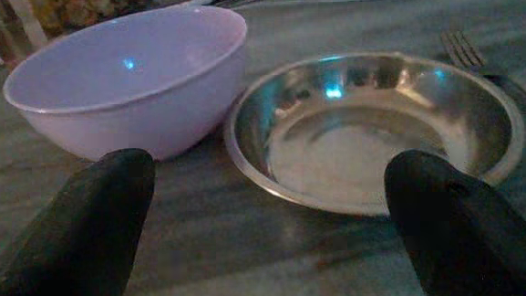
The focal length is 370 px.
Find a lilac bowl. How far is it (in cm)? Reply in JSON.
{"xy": [149, 79], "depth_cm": 29.5}
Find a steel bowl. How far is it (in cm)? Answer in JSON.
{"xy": [314, 132], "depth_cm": 23.0}
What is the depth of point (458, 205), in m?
0.07
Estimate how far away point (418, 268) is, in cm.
8.3
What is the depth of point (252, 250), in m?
0.17
